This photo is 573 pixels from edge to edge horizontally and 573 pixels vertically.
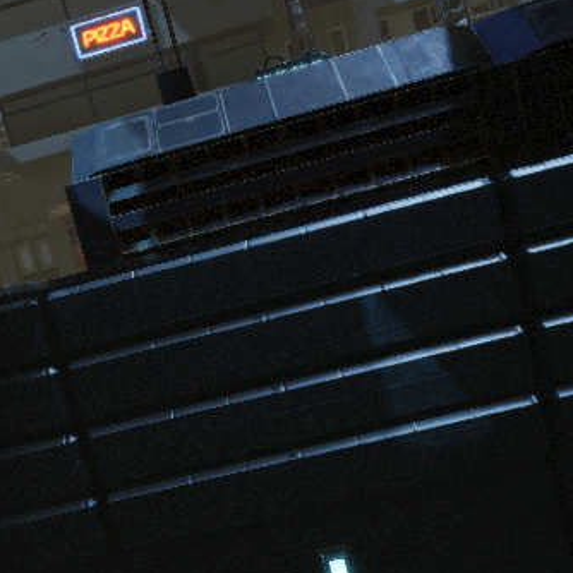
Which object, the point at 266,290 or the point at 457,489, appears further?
the point at 457,489

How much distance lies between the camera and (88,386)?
6.97 meters

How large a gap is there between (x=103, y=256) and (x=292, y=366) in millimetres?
2938

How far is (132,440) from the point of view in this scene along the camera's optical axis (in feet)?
23.1

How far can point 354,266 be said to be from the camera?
6985 millimetres

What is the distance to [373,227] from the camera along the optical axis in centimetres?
696

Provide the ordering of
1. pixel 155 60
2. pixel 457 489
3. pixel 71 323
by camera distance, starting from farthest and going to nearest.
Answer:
pixel 155 60 > pixel 457 489 > pixel 71 323

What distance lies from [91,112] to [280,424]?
515 inches

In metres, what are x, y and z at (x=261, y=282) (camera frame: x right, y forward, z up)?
(-0.34, 6.96, 0.04)

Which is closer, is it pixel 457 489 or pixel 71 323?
pixel 71 323

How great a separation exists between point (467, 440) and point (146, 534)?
440 cm

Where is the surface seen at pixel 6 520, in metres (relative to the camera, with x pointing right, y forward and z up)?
(-3.85, 7.10, -3.22)

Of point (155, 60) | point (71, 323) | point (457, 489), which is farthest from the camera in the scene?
point (155, 60)

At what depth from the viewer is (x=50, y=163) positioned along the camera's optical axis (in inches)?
675

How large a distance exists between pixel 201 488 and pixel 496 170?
5654 millimetres

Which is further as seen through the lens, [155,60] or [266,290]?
[155,60]

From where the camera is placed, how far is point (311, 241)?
6.95m

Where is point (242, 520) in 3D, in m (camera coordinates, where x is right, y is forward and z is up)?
(-0.60, 7.15, -3.13)

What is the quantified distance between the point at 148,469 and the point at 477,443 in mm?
4296

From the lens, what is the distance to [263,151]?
24.1 feet

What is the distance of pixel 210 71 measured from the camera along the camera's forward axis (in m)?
16.5

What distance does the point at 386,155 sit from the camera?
735 cm

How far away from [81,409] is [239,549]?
9.53 feet
